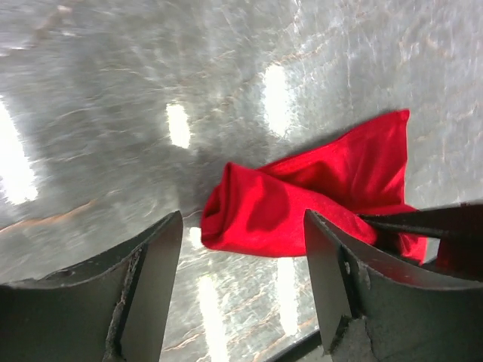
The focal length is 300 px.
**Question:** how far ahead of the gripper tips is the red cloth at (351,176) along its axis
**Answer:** 7.6 centimetres

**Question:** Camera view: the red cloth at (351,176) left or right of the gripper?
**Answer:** right

